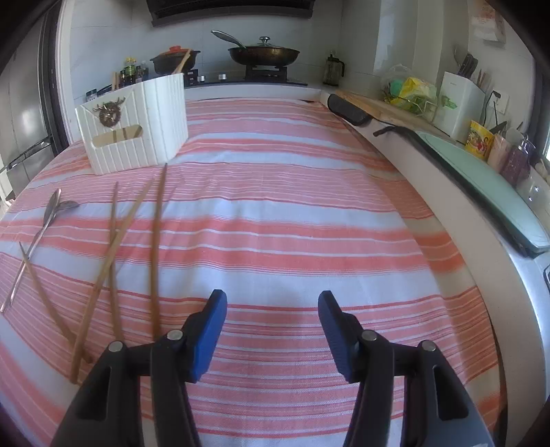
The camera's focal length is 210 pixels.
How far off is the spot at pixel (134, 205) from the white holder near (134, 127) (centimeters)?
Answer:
12 cm
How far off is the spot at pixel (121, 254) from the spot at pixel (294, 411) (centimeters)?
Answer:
18 cm
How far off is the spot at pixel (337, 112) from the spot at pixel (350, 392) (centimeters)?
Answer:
58 cm
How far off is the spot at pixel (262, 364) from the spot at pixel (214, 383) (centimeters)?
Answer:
3 cm
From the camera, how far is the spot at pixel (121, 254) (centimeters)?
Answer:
15 cm
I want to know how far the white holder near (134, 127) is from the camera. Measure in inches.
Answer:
8 in
